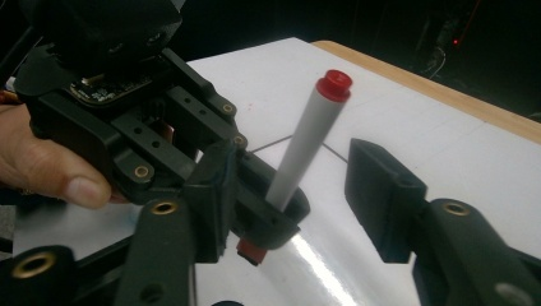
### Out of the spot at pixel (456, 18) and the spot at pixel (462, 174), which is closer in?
the spot at pixel (462, 174)

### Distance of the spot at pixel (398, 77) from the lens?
491 mm

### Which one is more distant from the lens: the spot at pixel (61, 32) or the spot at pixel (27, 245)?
the spot at pixel (27, 245)

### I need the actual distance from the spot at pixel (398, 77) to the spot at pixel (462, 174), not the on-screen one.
263 mm

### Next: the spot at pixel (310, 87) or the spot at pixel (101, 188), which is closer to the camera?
the spot at pixel (101, 188)

